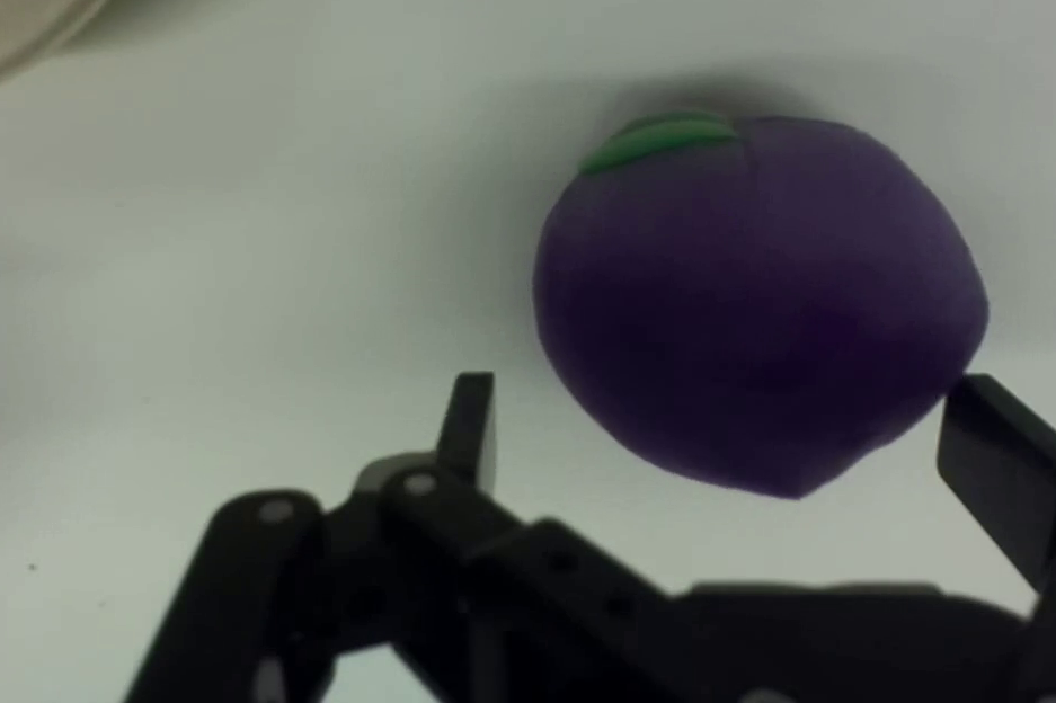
- estimated width of the purple toy: 7.5 centimeters
